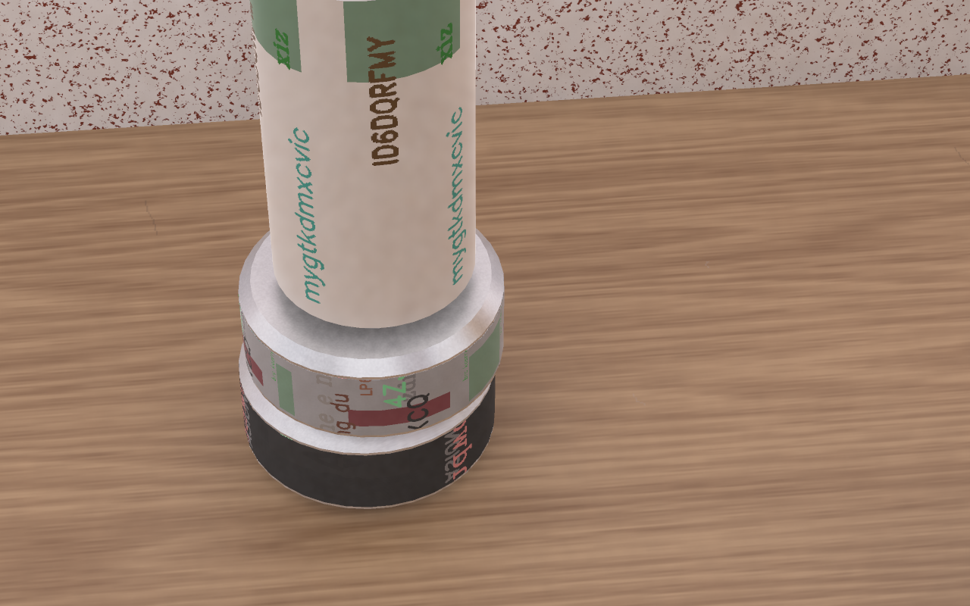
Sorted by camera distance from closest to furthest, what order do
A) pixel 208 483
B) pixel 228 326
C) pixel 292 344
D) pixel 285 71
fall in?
pixel 285 71 < pixel 292 344 < pixel 208 483 < pixel 228 326

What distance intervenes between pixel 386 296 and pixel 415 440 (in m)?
0.058

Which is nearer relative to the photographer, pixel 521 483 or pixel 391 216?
pixel 391 216

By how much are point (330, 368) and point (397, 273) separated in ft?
0.126

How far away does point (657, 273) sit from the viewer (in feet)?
2.550

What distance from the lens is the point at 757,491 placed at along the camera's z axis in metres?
0.701

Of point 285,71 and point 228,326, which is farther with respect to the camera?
point 228,326

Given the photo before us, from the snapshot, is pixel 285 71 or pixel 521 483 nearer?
pixel 285 71

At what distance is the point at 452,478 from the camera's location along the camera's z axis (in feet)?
2.281

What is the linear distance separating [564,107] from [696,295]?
0.385 feet

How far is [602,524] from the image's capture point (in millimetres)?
691

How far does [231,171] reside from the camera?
2.684ft

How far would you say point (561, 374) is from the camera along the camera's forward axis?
740 millimetres

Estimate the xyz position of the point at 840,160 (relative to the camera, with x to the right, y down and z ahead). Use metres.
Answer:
(0.139, -0.055, 0.824)

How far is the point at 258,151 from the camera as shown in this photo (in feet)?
2.714

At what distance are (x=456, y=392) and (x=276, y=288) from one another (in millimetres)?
66

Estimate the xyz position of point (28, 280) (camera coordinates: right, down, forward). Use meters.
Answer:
(-0.167, -0.008, 0.773)

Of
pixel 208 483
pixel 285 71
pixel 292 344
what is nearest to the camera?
pixel 285 71

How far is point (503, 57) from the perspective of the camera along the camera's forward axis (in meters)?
0.833

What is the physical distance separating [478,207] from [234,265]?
0.096 metres

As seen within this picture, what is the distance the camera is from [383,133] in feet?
1.953

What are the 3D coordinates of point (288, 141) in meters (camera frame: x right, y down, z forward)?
(-0.056, -0.046, 0.607)

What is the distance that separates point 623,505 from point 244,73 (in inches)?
9.68
